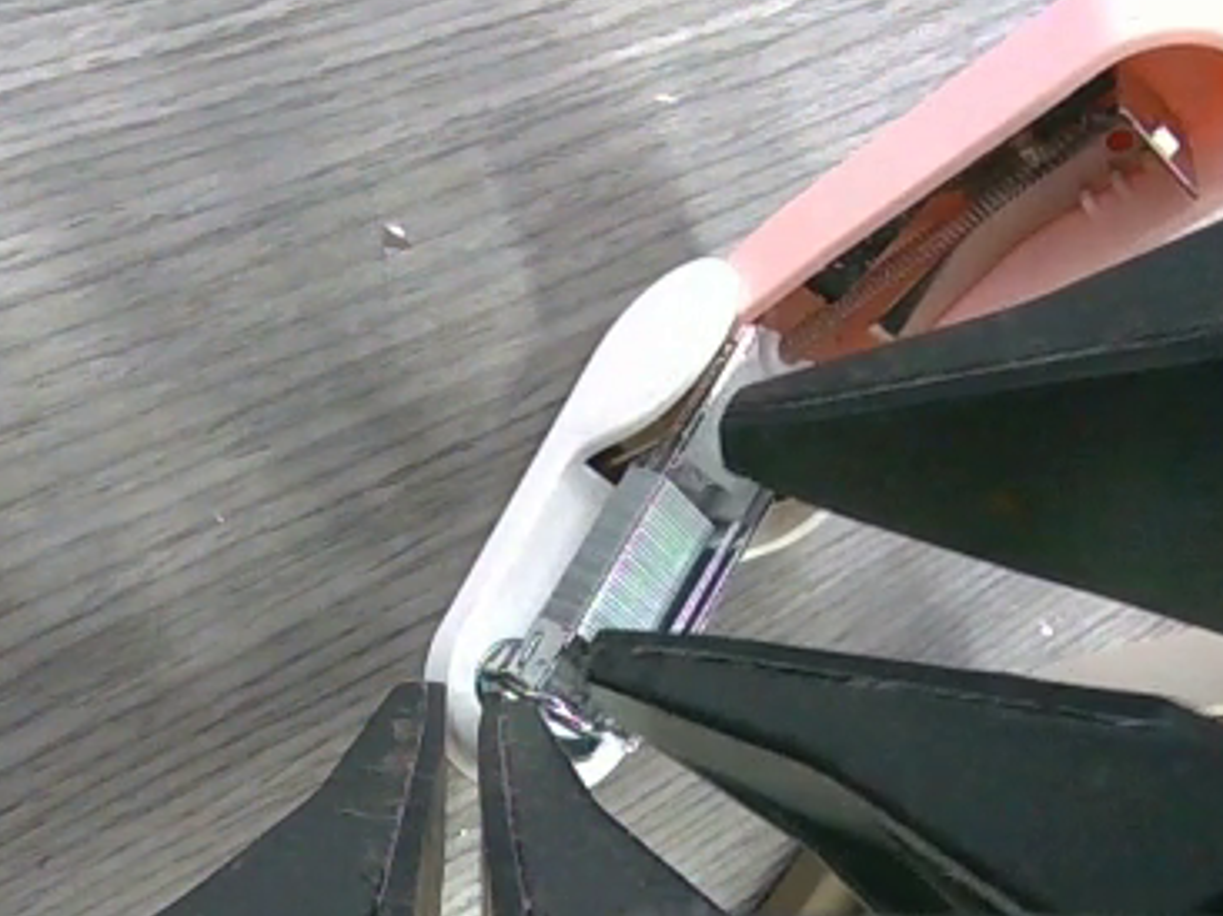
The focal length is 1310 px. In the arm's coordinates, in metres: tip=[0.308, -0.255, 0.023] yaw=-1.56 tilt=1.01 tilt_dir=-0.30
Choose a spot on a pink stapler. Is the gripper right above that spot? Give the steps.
Pink stapler: pixel (1127, 111)
Spot straight below the gripper: (452, 716)
Gap right in the image ≈ 0.043 m
Gap up in the image ≈ 0.059 m
Image right, in the arm's axes = (cos(yaw), sin(yaw)) = (cos(-1.56), sin(-1.56)) = (0.011, -1.000)
Image up, in the arm's axes = (-sin(yaw), cos(yaw)) = (1.000, 0.011)
Move = gap right · image right + gap up · image up = 0.043 · (0.011, -1.000) + 0.059 · (1.000, 0.011) = (0.059, -0.042) m
Target = tip + move = (0.308, -0.255) + (0.059, -0.042) = (0.367, -0.297) m
Length of the move = √(0.059² + (-0.042)²) = 0.072 m
Lined up (within 0.02 m)? 0.072 ≥ 0.02, so no
